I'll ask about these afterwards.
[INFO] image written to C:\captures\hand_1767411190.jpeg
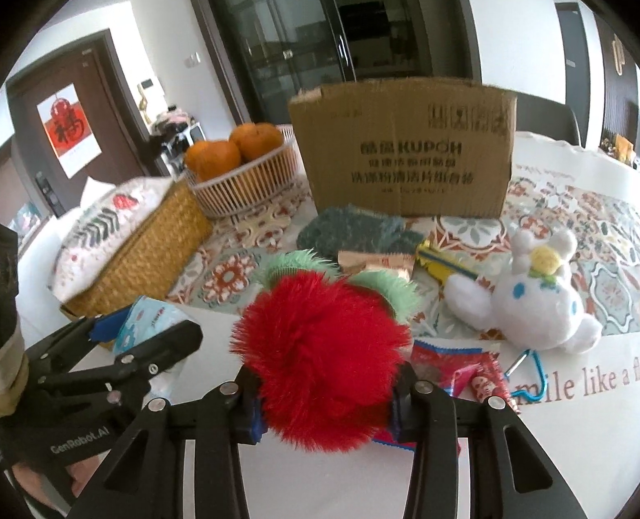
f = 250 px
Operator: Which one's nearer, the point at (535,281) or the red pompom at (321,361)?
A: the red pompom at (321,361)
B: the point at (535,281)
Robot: A: the red pompom at (321,361)
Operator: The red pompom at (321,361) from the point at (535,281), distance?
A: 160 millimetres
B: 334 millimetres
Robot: A: 160 millimetres
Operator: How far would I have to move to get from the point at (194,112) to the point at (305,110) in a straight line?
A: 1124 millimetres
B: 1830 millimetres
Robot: B: 1830 millimetres
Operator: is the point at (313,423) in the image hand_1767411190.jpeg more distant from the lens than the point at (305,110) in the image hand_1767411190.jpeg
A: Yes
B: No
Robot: B: No
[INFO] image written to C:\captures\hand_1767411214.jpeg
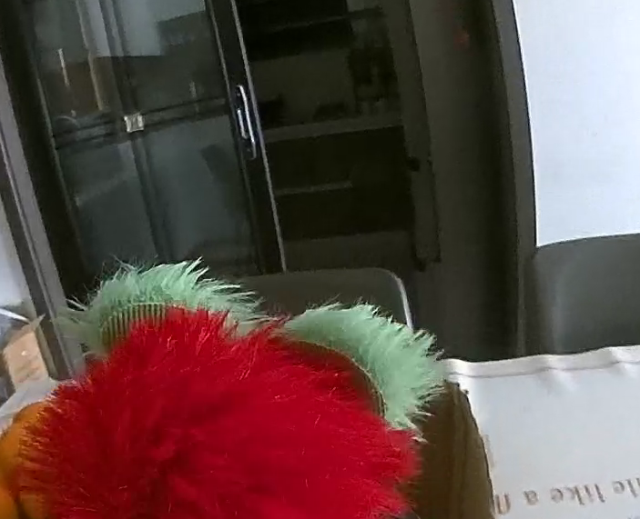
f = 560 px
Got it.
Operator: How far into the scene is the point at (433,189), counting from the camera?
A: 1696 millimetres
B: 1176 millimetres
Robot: A: 1696 millimetres
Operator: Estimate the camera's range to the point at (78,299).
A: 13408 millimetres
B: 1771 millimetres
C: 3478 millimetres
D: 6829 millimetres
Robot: B: 1771 millimetres
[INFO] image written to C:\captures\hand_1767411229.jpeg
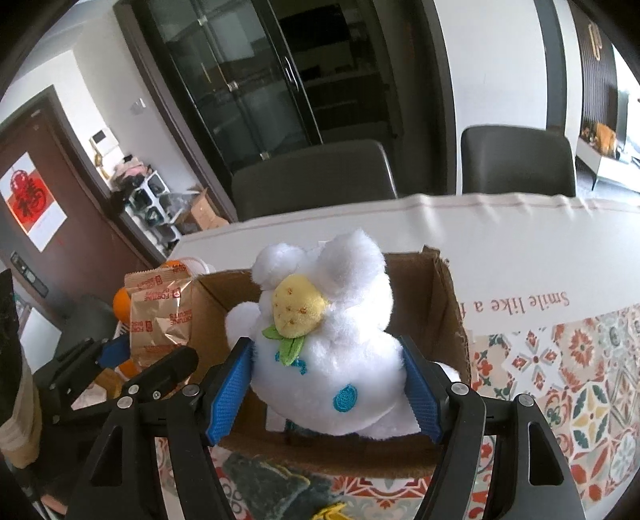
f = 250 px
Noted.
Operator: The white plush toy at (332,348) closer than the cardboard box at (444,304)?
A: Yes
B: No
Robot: A: Yes
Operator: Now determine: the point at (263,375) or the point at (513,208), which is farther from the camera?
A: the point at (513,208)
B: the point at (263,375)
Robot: A: the point at (513,208)
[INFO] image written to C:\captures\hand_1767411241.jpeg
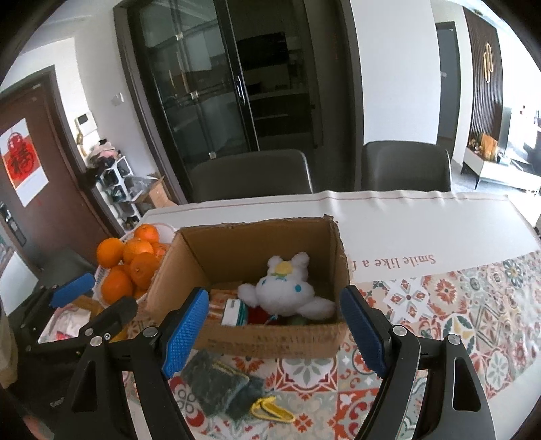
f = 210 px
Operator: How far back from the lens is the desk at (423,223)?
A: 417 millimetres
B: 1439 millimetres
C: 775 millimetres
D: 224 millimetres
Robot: A: 417 millimetres
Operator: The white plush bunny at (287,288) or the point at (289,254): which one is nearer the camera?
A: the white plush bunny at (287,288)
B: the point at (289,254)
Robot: A: the white plush bunny at (287,288)
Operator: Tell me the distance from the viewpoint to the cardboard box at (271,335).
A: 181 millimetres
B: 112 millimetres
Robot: A: 181 millimetres
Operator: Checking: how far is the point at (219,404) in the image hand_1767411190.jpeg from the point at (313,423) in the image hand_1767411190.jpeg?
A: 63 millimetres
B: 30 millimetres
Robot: B: 30 millimetres
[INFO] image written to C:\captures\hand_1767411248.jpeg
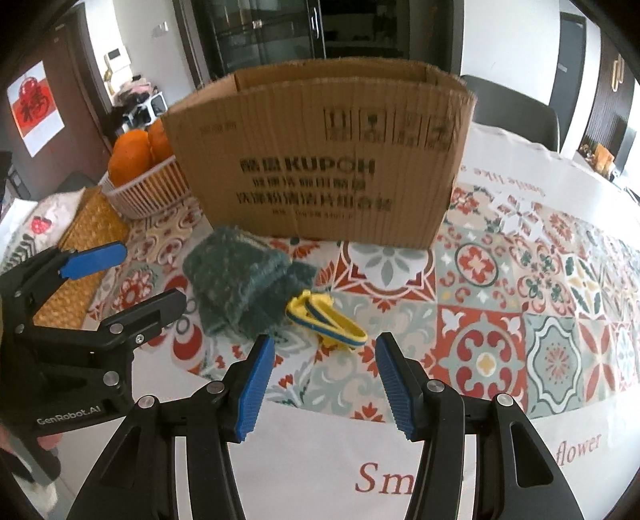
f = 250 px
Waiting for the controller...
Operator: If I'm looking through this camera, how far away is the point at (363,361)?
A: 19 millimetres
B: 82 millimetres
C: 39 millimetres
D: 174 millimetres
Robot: D: 174 millimetres
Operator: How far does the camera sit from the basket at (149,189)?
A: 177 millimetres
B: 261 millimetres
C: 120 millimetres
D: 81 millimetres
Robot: B: 261 millimetres
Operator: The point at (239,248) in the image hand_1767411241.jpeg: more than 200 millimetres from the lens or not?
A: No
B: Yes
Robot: B: Yes
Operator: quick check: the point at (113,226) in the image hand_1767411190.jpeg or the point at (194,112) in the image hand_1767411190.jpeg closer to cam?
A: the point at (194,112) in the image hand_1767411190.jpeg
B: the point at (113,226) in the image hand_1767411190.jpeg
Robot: B: the point at (113,226) in the image hand_1767411190.jpeg
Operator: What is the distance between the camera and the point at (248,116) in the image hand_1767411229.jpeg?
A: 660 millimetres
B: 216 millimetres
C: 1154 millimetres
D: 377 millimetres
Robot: C: 1154 millimetres
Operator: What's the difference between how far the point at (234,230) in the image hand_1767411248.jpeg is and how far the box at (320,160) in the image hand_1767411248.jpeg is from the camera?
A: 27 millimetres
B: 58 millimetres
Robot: B: 58 millimetres
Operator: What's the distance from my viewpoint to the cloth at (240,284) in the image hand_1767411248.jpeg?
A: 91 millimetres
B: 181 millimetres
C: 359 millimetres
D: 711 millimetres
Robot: B: 181 millimetres
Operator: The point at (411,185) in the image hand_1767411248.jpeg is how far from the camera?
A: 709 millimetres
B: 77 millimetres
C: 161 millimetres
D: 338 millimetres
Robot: C: 161 millimetres
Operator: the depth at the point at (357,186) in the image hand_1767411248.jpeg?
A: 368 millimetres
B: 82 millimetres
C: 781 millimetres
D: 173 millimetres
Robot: D: 173 millimetres
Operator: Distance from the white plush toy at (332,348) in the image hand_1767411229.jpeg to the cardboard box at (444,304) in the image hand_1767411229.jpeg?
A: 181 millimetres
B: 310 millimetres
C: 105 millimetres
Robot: C: 105 millimetres
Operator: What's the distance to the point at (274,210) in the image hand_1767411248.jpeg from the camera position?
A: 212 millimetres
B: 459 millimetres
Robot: A: 212 millimetres
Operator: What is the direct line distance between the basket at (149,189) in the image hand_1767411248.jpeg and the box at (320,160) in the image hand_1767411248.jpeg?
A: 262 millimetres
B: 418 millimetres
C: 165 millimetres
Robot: A: 262 millimetres
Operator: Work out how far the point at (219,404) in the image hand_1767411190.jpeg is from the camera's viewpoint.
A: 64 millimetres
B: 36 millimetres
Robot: A: 64 millimetres
